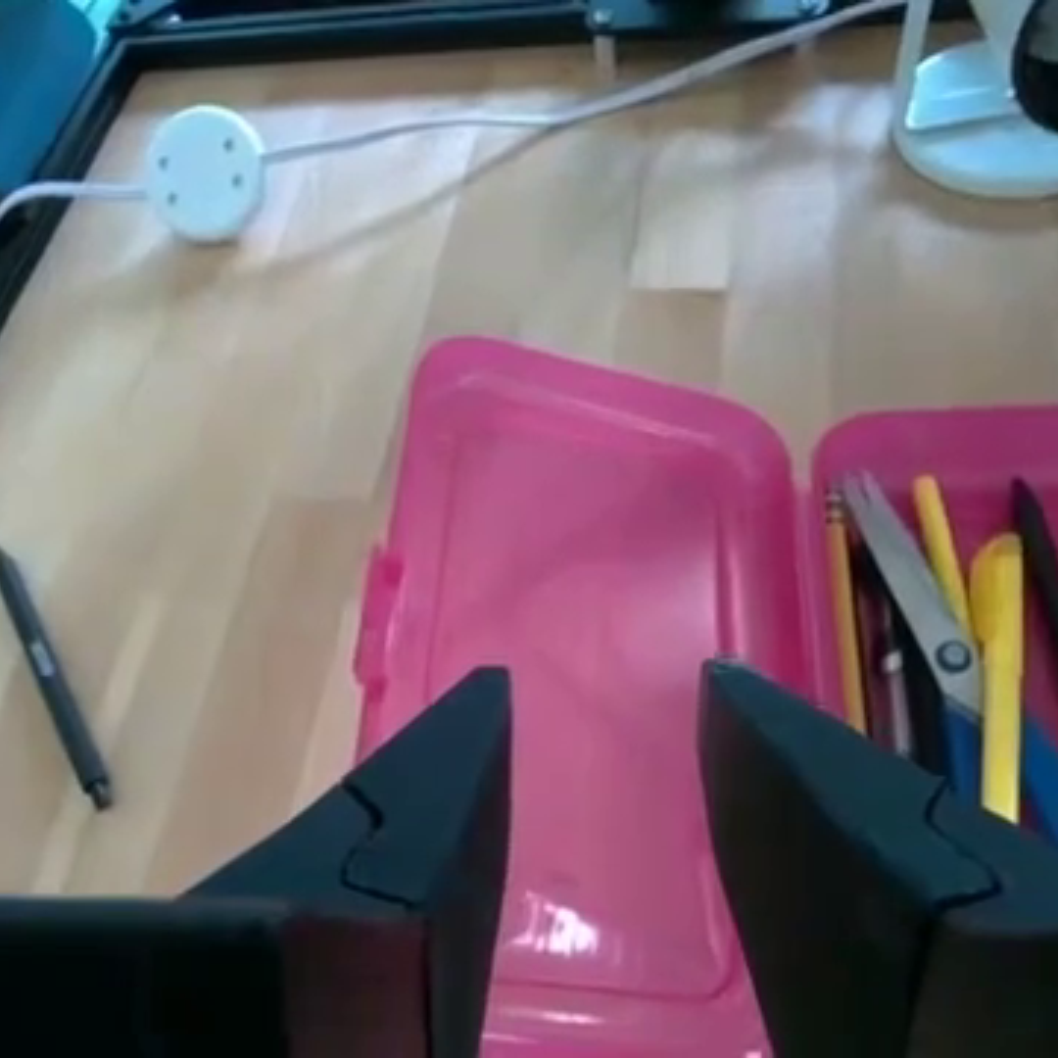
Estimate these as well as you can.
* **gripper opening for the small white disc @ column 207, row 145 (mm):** 67
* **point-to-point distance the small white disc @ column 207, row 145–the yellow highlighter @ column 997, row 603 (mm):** 437
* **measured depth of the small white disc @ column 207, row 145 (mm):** 504
